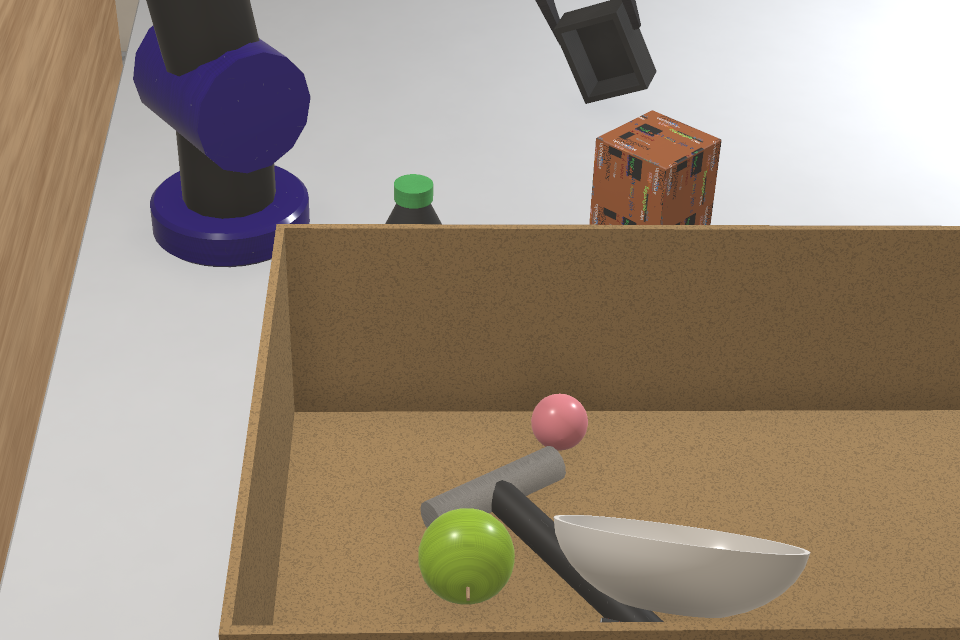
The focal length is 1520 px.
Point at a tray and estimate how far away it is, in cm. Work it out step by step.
Position in the image: (604, 51)
Edge pixels: (569, 65), (642, 36)
Size in pixels = sqrt((642 - 569)^2 + (65 - 36)^2) = 79 px
Real size ≈ 8.2 cm
Distance from the camera = focal length * real size / size in pixels = 1520 * 8.2 / 79 = 157.8 cm
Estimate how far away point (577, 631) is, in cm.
77.0
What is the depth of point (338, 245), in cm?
109.6
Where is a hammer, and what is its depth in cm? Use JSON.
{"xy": [530, 521], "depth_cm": 104.9}
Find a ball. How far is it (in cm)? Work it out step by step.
Position in the image: (559, 421)
Edge pixels: (533, 414), (586, 429)
Size in pixels = sqrt((586 - 533)^2 + (429 - 414)^2) = 55 px
Real size ≈ 4.1 cm
Distance from the camera = focal length * real size / size in pixels = 1520 * 4.1 / 55 = 113.3 cm
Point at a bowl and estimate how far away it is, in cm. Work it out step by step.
Position in the image: (678, 565)
Edge pixels: (564, 553), (789, 585)
Size in pixels = sqrt((789 - 564)^2 + (585 - 553)^2) = 227 px
Real size ≈ 13.7 cm
Distance from the camera = focal length * real size / size in pixels = 1520 * 13.7 / 227 = 91.7 cm
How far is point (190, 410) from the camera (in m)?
1.184
